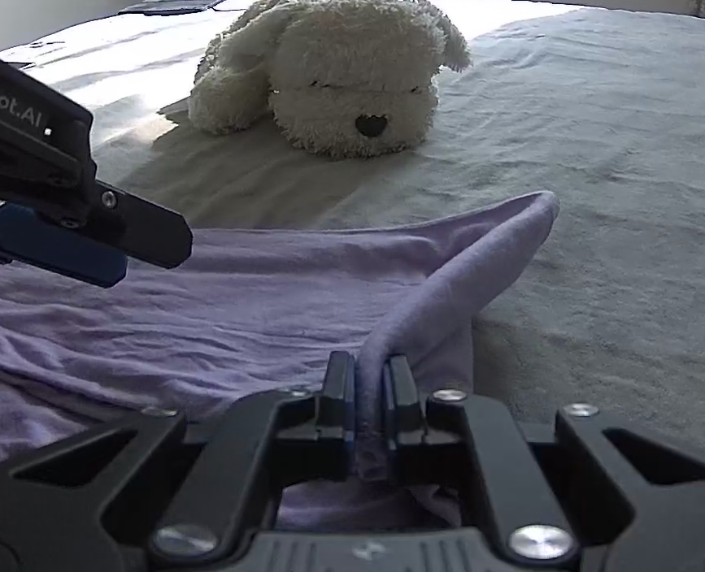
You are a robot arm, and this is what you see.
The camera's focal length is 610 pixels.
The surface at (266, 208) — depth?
33.7 centimetres.
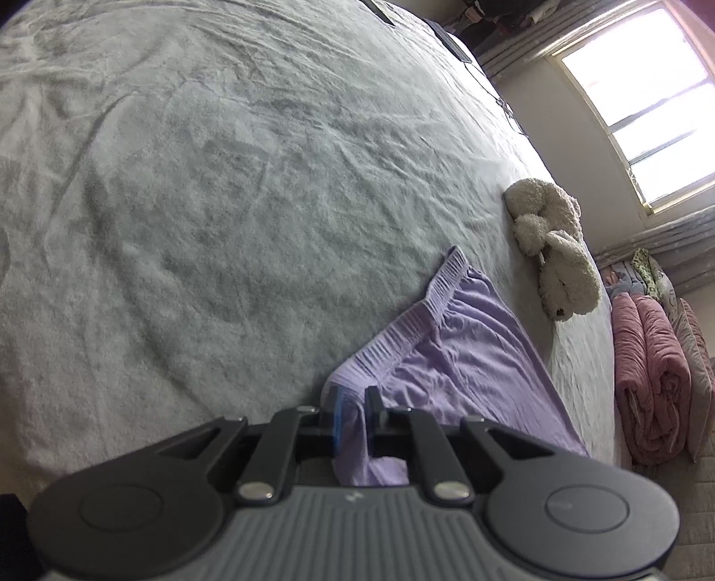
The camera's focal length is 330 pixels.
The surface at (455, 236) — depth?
34.7 centimetres.
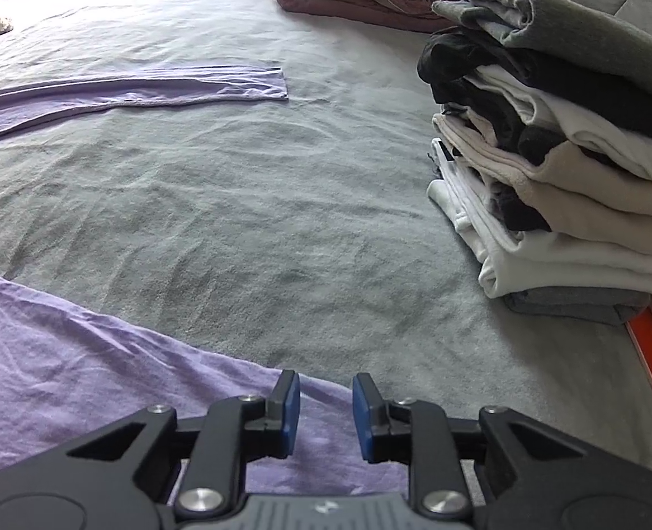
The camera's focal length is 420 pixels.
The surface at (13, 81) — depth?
36.7 centimetres.
